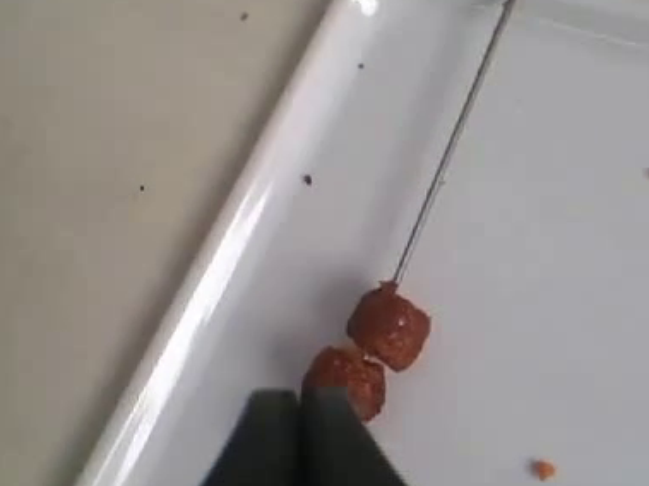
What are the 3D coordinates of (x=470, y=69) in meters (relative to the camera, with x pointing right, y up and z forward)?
(0.051, 0.061, 0.295)

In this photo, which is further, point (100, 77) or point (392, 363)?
point (100, 77)

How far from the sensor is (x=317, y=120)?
30.7 centimetres

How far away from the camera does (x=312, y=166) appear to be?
30.3cm

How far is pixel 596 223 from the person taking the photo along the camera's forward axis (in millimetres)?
266

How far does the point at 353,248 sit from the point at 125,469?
10.7 centimetres

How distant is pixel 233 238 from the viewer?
29.8 centimetres

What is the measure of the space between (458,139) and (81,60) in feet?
0.559

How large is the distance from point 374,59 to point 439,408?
12.8 centimetres

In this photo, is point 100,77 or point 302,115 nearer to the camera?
point 302,115

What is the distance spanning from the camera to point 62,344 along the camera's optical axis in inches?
12.51

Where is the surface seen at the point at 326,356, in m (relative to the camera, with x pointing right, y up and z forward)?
(0.000, -0.036, 0.265)

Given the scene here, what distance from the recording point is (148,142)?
13.13 inches

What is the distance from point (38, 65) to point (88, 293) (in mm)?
112

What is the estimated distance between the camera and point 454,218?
11.07 inches

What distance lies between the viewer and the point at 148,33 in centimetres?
35.0

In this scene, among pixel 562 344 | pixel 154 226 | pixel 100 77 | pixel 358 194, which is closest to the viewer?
pixel 562 344

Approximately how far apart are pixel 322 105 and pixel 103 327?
11.6 cm

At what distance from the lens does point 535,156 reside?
10.97 inches

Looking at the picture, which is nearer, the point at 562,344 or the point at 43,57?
the point at 562,344

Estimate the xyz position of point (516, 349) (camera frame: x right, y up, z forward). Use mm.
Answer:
(58, -33, 263)

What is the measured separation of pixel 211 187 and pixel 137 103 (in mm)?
54

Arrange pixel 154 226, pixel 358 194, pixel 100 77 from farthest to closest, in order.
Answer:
pixel 100 77 > pixel 154 226 > pixel 358 194
